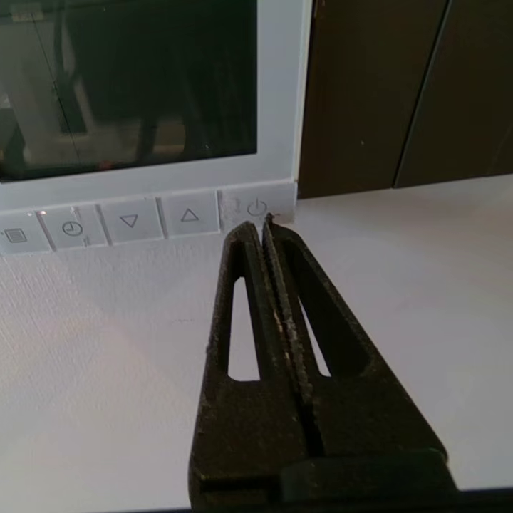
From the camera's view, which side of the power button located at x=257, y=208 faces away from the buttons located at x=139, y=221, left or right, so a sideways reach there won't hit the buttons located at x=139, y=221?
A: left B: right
B: right
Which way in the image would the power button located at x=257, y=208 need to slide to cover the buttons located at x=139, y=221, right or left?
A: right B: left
B: left
